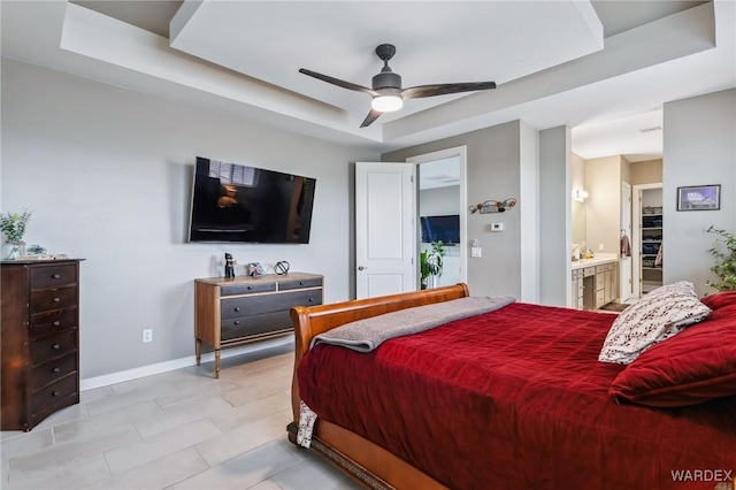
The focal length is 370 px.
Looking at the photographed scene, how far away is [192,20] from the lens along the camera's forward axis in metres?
2.42

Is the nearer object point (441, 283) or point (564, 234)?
point (564, 234)

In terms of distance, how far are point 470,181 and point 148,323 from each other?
3713 mm

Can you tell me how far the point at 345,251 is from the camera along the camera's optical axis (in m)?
5.00

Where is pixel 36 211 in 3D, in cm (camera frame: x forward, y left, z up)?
(283, 254, 26)

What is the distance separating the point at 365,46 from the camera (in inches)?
108

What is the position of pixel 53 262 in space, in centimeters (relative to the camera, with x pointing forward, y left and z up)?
(252, 214, -12)

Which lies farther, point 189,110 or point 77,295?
point 189,110

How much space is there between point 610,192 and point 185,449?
733 centimetres

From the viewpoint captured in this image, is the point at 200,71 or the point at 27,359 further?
the point at 200,71

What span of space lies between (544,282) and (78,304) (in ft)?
14.9

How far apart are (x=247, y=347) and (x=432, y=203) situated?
6.05m

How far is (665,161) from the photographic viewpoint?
3.50 meters

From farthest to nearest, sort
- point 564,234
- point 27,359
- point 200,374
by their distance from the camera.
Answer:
point 564,234
point 200,374
point 27,359

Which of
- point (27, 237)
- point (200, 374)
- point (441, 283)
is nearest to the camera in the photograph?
point (27, 237)

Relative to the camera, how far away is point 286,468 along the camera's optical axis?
1971mm

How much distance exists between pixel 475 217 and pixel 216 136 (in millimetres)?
3010

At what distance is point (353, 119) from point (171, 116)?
197 cm

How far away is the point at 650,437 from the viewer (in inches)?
38.7

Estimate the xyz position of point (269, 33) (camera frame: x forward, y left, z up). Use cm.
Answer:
(259, 69, 148)

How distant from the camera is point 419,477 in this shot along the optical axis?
58.4 inches

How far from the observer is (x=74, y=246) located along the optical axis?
9.86ft

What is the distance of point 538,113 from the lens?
12.5 ft
